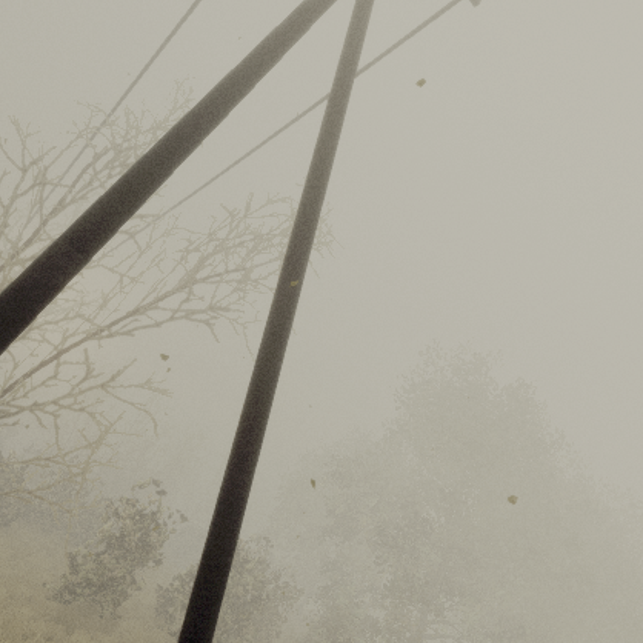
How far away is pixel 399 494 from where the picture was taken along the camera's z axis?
28691 millimetres

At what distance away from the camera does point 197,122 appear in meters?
4.22

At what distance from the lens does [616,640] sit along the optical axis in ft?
82.1

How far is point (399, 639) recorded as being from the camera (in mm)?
21961

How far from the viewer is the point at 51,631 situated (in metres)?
13.5

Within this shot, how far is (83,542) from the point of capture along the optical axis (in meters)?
26.7

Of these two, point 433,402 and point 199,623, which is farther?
point 433,402

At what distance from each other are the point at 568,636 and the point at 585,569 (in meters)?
3.40

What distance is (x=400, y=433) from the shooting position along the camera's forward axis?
99.1ft

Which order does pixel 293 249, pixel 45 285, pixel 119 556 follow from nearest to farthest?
pixel 45 285, pixel 293 249, pixel 119 556

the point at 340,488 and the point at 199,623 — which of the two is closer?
the point at 199,623

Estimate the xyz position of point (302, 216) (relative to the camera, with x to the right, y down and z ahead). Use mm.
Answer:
(-167, -1041, 4843)

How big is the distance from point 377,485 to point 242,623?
15.7 meters

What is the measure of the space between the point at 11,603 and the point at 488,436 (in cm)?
1943

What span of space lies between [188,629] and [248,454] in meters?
1.33

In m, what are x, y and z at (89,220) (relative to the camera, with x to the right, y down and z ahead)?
(-1.65, -0.73, 3.69)

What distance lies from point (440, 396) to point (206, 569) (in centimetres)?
2595

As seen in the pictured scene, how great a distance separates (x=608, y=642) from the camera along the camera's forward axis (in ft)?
84.8

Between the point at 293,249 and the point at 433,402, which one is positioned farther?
the point at 433,402

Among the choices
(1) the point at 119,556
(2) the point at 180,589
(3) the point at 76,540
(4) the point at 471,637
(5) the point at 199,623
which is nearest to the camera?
(5) the point at 199,623

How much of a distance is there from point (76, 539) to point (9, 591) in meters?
11.6

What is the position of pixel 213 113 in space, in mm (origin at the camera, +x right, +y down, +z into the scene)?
(-921, -1815, 4312)
